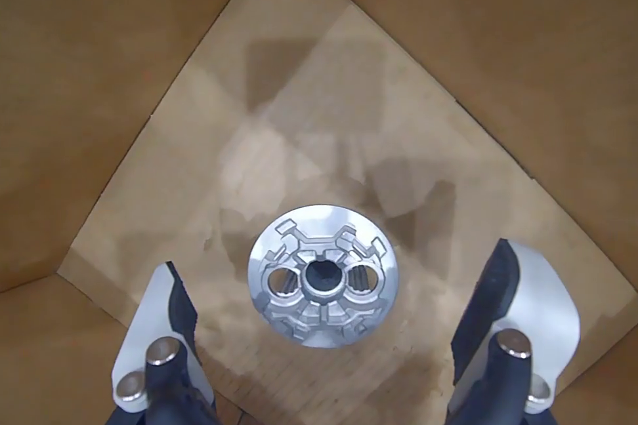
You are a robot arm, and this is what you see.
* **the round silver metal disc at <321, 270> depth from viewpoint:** 12cm
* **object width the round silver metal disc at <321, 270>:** 6cm
